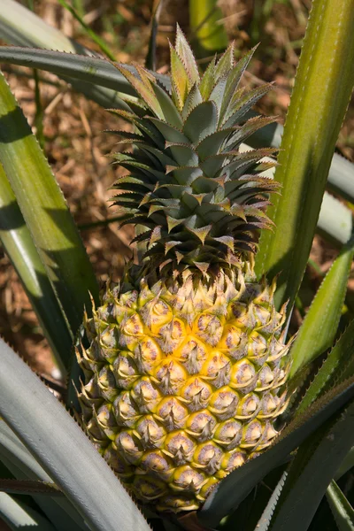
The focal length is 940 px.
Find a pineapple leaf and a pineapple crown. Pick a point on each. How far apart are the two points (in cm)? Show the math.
Pineapple leaf: pixel (234, 80), depth: about 56.6 cm
Pineapple crown: pixel (194, 165), depth: about 55.8 cm
Difference across the image: about 5.7 cm
Depth difference = 56.6 - 55.8 = 0.8 cm
Straight-line distance = sqrt(difference across the image^2 + depth difference^2) = sqrt(5.7^2 + 0.8^2) = 5.8 cm
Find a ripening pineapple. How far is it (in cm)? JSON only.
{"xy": [186, 294], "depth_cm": 57.2}
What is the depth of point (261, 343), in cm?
57.6
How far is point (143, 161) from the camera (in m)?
0.58
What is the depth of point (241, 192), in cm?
58.0
